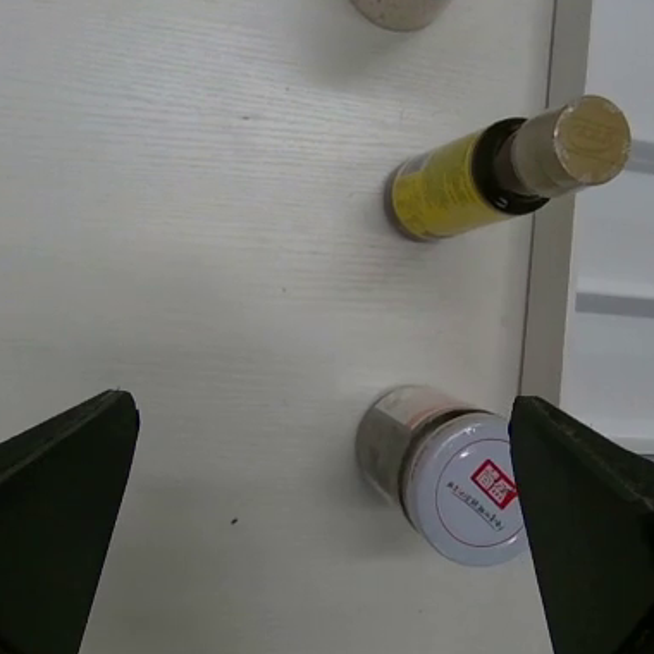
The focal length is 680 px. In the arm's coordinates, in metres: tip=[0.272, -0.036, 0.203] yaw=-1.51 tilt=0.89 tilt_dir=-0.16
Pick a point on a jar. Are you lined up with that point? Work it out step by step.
Jar: at (431, 451)
Spot straight below the gripper: (234, 357)
Gap right in the image ≈ 0.067 m
Gap up in the image ≈ -0.032 m
Image right, in the arm's axes = (cos(yaw), sin(yaw)) = (cos(-1.51), sin(-1.51)) = (0.061, -0.998)
Image up, in the arm's axes = (-sin(yaw), cos(yaw)) = (0.998, 0.061)
Move = gap right · image right + gap up · image up = 0.067 · (0.061, -0.998) + (-0.032) · (0.998, 0.061) = (-0.028, -0.069) m
New position = tip + move = (0.272, -0.036) + (-0.028, -0.069) = (0.244, -0.105) m
Length of the move = √((-0.028)² + (-0.069)²) = 0.074 m
Lined up (within 0.02 m)? 0.074 ≥ 0.02, so no
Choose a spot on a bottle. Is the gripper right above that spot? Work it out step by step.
Bottle: at (499, 172)
Spot straight below the gripper: (234, 357)
Gap right in the image ≈ 0.084 m
Gap up in the image ≈ 0.072 m
Image right, in the arm's axes = (cos(yaw), sin(yaw)) = (cos(-1.51), sin(-1.51)) = (0.061, -0.998)
Image up, in the arm's axes = (-sin(yaw), cos(yaw)) = (0.998, 0.061)
Move = gap right · image right + gap up · image up = 0.084 · (0.061, -0.998) + 0.072 · (0.998, 0.061) = (0.077, -0.079) m
New position = tip + move = (0.272, -0.036) + (0.077, -0.079) = (0.349, -0.115) m
Length of the move = √(0.077² + (-0.079)²) = 0.110 m
Lined up (within 0.02 m)? 0.110 ≥ 0.02, so no
